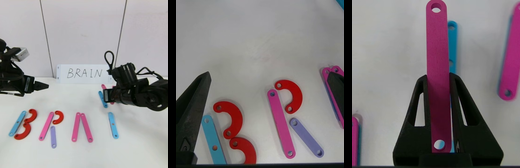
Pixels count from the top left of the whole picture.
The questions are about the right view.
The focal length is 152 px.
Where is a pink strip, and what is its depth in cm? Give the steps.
Position in the image: (437, 46)
Opposite edges: (426, 76), (449, 76)
Apparent size = 449 - 426 = 23 px
Physical size: about 1.8 cm
Depth = focal length * physical size / apparent size = 152 * 1.8 / 23 = 11.9 cm
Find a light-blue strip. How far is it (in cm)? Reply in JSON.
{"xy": [452, 42], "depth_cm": 20.0}
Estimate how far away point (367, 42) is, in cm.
22.2
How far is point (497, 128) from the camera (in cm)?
18.5
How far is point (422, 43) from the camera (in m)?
0.213
